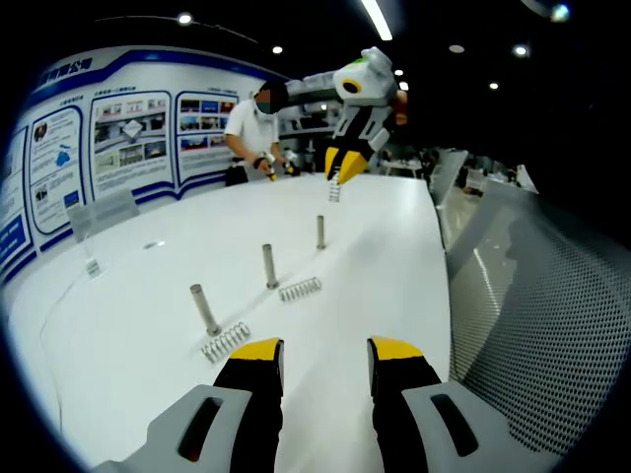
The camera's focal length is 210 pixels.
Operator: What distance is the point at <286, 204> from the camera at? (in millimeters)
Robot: About 680 mm.
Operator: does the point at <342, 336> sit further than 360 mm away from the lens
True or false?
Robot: False.
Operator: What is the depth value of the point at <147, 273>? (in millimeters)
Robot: About 276 mm.
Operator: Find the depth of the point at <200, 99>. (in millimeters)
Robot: About 1674 mm.
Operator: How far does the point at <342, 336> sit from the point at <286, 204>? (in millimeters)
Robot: About 555 mm.
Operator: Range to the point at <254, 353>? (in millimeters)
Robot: About 85 mm.
